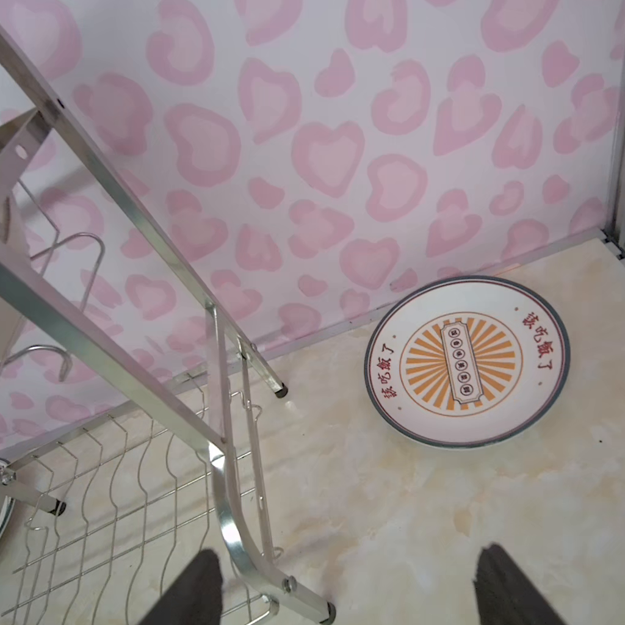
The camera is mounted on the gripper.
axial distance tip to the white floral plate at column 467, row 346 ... 32.1 centimetres
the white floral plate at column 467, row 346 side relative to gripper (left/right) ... right
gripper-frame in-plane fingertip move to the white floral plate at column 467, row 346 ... right: 13.6 centimetres, down: 11.5 centimetres
